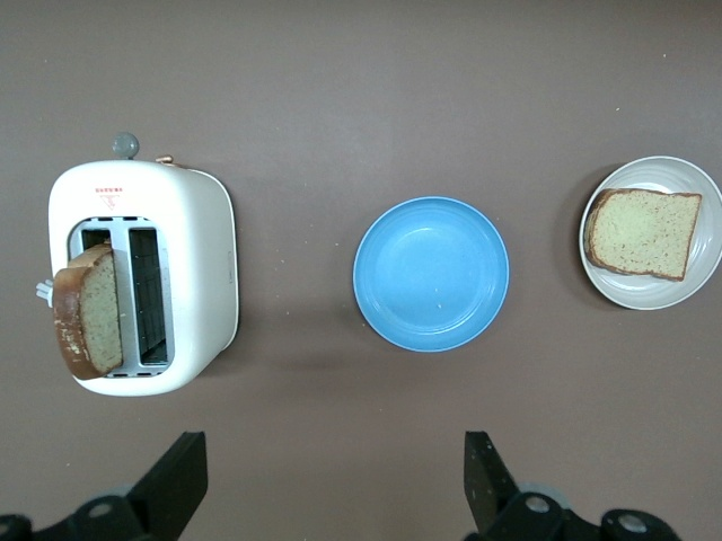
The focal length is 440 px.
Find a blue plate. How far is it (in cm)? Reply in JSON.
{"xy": [432, 262], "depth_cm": 56.7}
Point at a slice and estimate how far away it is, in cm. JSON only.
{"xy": [637, 230], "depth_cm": 55.8}
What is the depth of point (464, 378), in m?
0.598
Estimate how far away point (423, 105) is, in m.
0.546
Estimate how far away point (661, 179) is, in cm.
56.5
